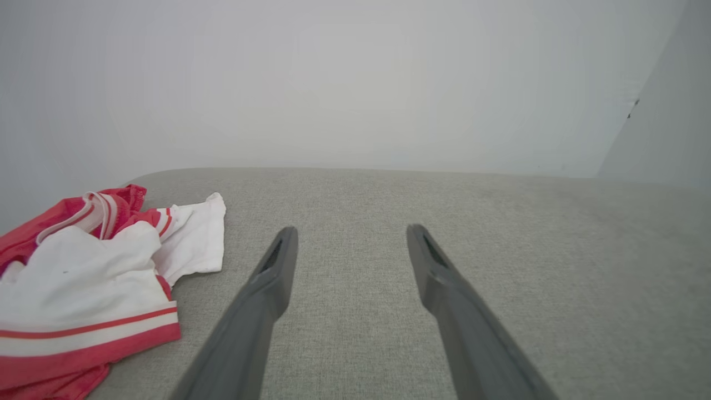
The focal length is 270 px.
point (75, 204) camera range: 26.2 centimeters.
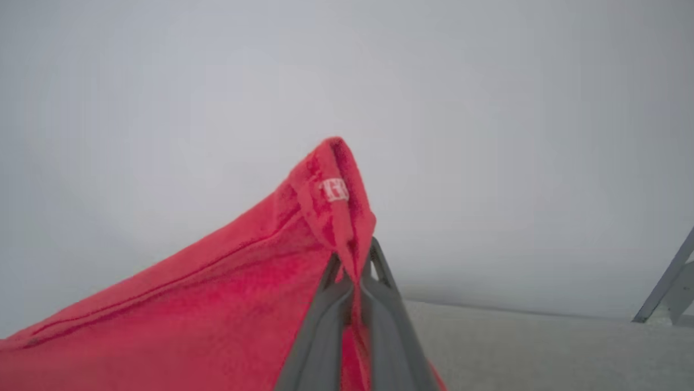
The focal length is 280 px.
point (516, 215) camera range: 38.0 centimeters.
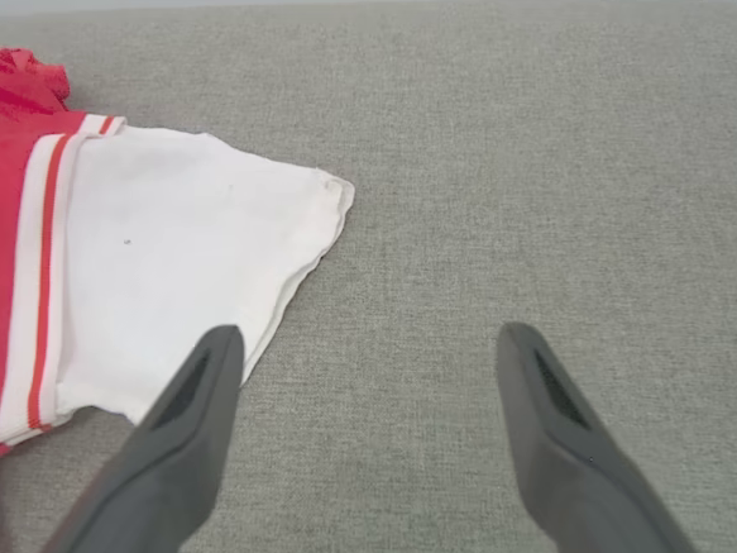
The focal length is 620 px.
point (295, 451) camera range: 21.9 centimeters.
